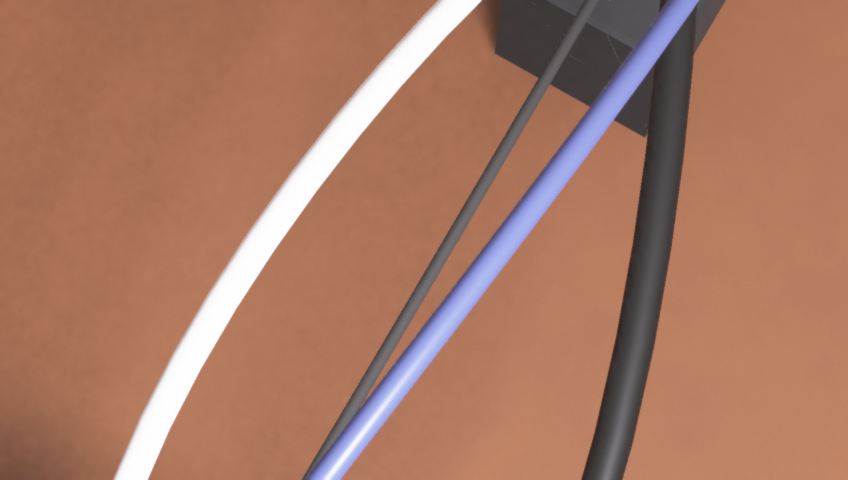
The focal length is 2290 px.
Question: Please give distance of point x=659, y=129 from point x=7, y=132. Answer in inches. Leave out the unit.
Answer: 12.0

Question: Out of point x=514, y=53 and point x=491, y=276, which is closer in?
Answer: point x=491, y=276

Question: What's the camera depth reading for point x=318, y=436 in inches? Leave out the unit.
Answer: 32.6

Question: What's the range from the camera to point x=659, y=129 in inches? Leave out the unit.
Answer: 25.3

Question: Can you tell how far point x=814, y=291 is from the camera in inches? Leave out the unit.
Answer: 33.3

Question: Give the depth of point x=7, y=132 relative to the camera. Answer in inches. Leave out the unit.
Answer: 33.6

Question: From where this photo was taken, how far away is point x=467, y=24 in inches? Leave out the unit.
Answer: 34.2

